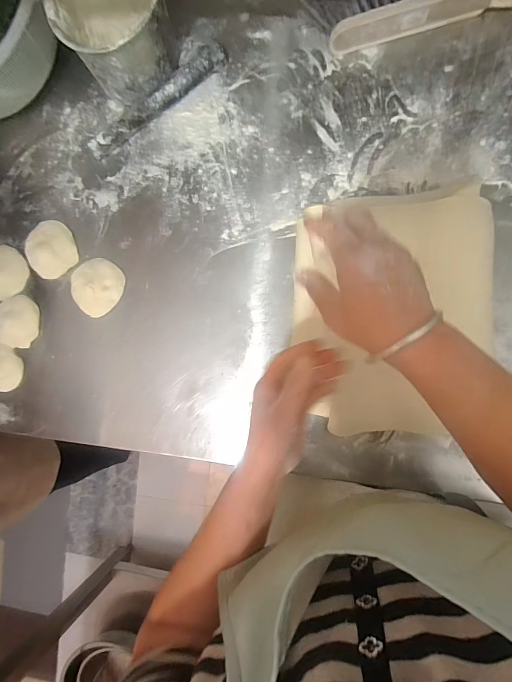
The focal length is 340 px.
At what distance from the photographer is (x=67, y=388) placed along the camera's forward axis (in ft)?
1.865

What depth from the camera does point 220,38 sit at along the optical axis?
58.1 centimetres

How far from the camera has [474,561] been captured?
0.648ft

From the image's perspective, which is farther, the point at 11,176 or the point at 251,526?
the point at 11,176

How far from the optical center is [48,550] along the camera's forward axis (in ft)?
4.838

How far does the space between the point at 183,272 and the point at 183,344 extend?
11.1cm

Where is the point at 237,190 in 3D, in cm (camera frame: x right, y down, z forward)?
(-3.2, -22.2, 55.5)

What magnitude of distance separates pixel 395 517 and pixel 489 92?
577mm

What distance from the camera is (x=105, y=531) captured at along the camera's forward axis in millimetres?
1304

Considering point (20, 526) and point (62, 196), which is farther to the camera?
point (20, 526)

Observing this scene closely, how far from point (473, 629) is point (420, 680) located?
39 mm

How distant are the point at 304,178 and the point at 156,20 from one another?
0.889 feet

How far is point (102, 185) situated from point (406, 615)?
660 millimetres

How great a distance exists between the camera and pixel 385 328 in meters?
0.258

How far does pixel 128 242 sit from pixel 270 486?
443 mm

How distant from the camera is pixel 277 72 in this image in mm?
561

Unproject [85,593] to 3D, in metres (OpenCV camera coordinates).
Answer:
(-0.545, 0.805, 0.967)

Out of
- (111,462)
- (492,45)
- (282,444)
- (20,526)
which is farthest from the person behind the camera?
(20,526)

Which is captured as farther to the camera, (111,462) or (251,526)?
(111,462)

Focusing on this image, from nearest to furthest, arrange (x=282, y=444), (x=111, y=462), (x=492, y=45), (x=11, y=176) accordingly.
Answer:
(x=282, y=444)
(x=492, y=45)
(x=11, y=176)
(x=111, y=462)

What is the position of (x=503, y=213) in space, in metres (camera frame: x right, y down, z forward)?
(0.327, -0.163, 0.506)

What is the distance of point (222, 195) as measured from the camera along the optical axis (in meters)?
0.556

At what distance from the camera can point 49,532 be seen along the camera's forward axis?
1.462 meters
